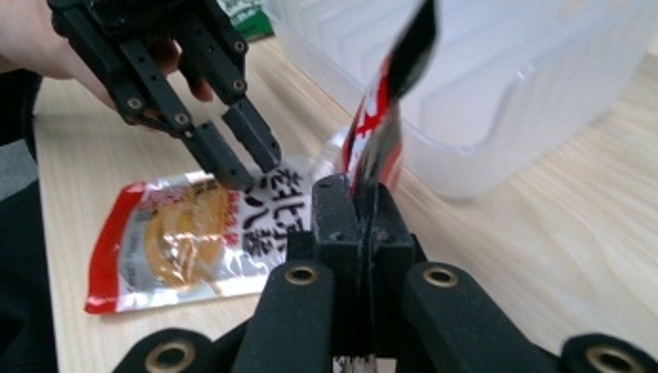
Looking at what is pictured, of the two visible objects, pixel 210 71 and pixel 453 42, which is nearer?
pixel 210 71

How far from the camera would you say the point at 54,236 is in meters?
0.270

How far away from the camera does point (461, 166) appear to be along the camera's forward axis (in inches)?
7.82

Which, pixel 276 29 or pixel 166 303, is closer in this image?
pixel 166 303

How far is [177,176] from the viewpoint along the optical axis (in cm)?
28.1

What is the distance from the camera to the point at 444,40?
1.039ft

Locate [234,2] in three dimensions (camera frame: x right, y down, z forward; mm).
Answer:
(-97, -188, 413)

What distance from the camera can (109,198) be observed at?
0.282m

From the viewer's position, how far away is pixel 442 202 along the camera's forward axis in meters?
0.235

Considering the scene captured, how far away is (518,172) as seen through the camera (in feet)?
0.772

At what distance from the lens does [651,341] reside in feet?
0.584

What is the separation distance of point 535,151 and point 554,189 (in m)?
0.023

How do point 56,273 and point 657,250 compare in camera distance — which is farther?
point 56,273

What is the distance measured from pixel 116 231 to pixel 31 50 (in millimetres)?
112

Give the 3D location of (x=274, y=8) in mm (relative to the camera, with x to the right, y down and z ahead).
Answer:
(-42, -138, 316)

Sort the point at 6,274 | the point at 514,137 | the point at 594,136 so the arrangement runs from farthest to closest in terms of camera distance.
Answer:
the point at 6,274 > the point at 594,136 > the point at 514,137

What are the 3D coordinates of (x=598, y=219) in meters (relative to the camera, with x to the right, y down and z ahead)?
(0.135, 0.017, 0.214)

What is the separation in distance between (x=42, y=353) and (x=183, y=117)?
0.208 m

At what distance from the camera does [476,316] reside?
0.203 feet

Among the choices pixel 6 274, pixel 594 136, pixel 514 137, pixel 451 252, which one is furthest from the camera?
pixel 6 274

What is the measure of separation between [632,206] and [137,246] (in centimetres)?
26.2

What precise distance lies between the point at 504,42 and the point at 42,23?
0.961ft

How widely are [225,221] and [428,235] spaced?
11.2 cm
